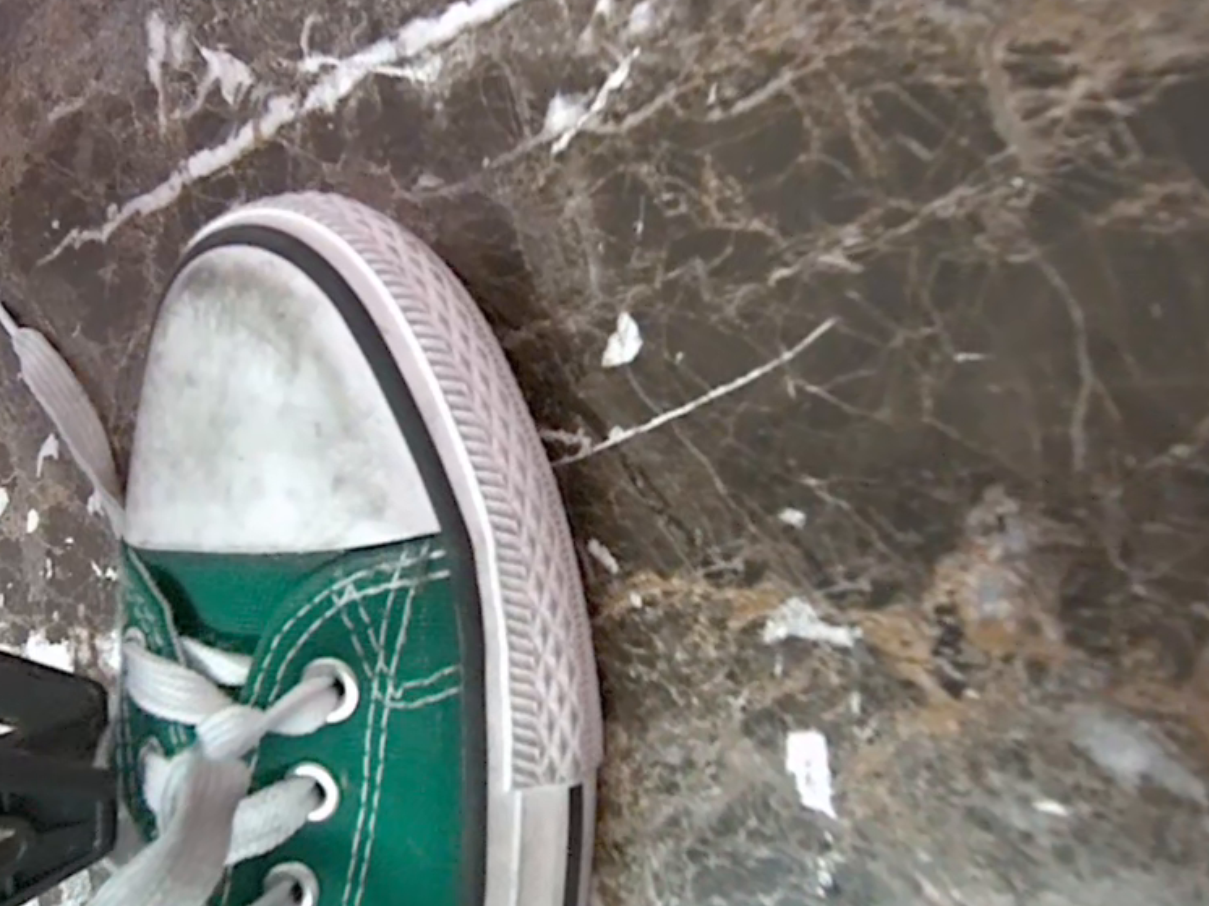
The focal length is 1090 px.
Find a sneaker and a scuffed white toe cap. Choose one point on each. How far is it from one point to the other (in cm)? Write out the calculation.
Sneaker: pixel (342, 897), depth ≈ 17.4 cm
Scuffed white toe cap: pixel (268, 438), depth ≈ 17.1 cm
Offset across the image ≈ 6.9 cm
Depth offset = 17.4 - 17.1 = 0.3 cm
Straight-line distance = √(offset across the image² + depth offset²) = √(6.9² + 0.3²) = 6.9 cm
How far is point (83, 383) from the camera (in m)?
0.277
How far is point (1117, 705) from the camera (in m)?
0.134
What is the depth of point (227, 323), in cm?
17.5
